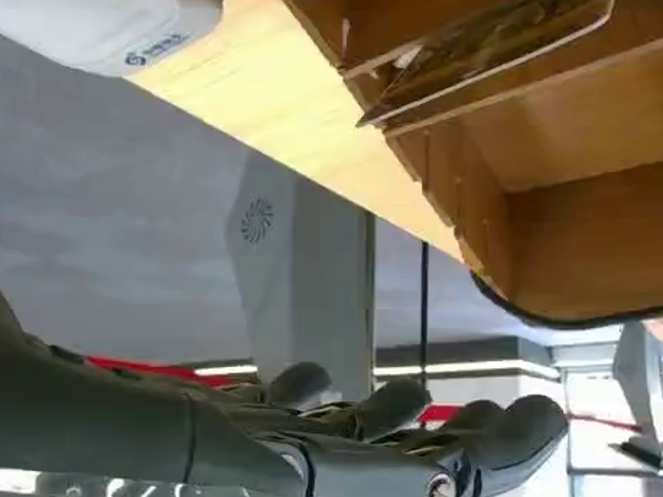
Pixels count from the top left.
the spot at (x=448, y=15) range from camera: 16.7 cm.
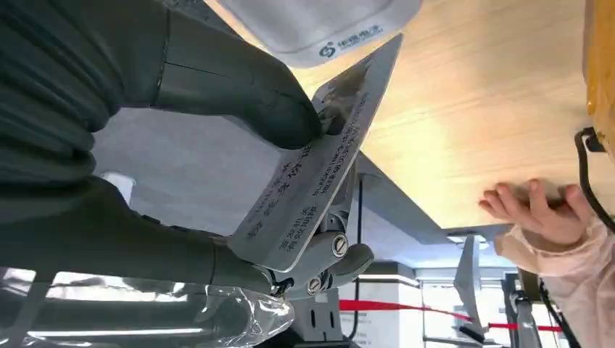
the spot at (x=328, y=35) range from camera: 16.1 cm.
